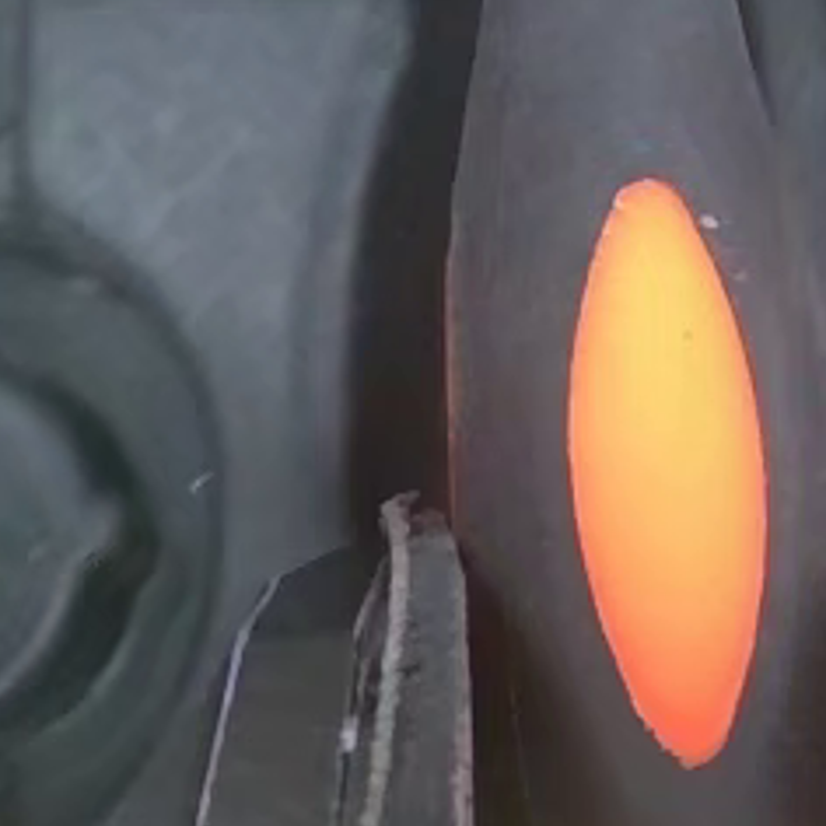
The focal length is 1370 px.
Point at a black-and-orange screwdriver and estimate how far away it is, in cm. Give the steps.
Position in the image: (663, 197)
Opposite edges: (450, 293), (807, 283)
Span in pixels = √((807 - 450)² + (293 - 283)²) = 357 px
Real span ≈ 2.3 cm
Depth = focal length × real span / span in pixels = 1370 × 2.3 / 357 = 8.8 cm
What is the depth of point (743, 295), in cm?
8.6
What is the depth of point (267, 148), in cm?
11.8
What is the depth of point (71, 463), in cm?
11.8
